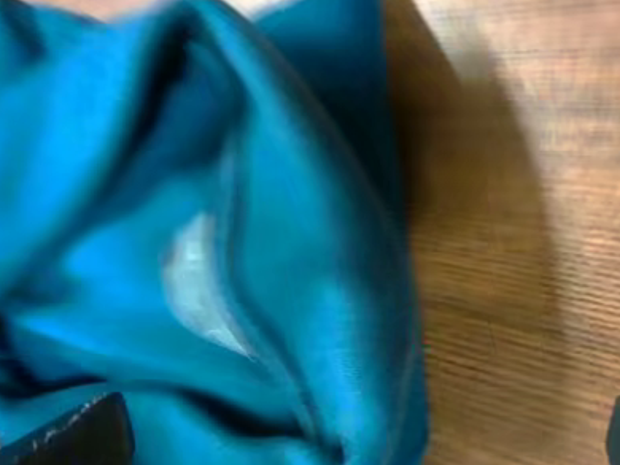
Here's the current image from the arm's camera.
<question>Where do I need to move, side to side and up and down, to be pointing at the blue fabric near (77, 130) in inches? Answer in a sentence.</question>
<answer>Getting the TCP in line with the blue fabric near (77, 130) takes 3.4 inches left and 1.5 inches up.</answer>
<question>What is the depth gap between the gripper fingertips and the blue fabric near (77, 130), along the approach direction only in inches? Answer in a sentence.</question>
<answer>The approach depth from the fingertips to the blue fabric near (77, 130) is about 2.8 inches.</answer>
